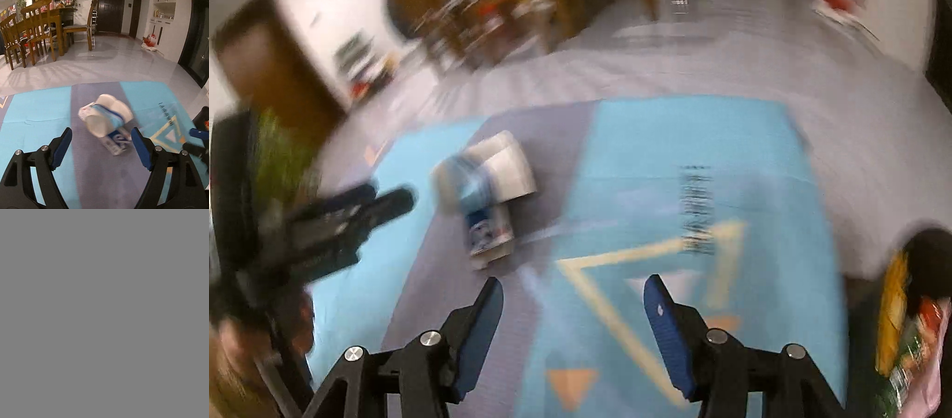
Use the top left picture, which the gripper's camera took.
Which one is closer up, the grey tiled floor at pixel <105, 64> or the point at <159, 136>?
The point at <159, 136>.
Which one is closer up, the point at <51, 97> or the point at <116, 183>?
The point at <116, 183>.
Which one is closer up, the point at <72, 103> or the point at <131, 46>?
The point at <72, 103>.
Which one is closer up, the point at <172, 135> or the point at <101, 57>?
The point at <172, 135>.
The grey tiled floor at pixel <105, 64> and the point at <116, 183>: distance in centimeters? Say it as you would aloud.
One hundred sixteen centimetres.
